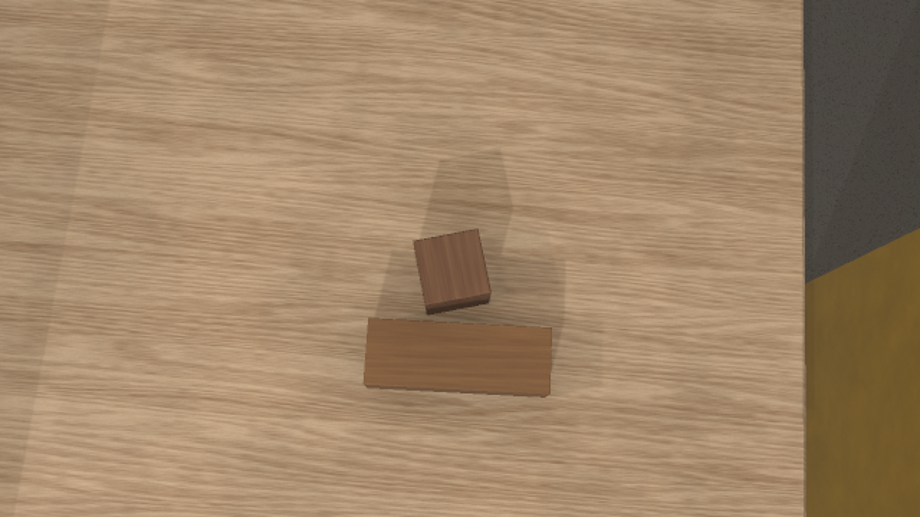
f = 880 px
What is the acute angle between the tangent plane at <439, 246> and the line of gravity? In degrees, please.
90 degrees.
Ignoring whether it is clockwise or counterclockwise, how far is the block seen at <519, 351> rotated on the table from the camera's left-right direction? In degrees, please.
3 degrees.
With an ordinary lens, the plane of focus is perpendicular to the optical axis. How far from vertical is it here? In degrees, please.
77 degrees.
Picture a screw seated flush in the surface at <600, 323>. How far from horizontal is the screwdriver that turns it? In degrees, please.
90 degrees.
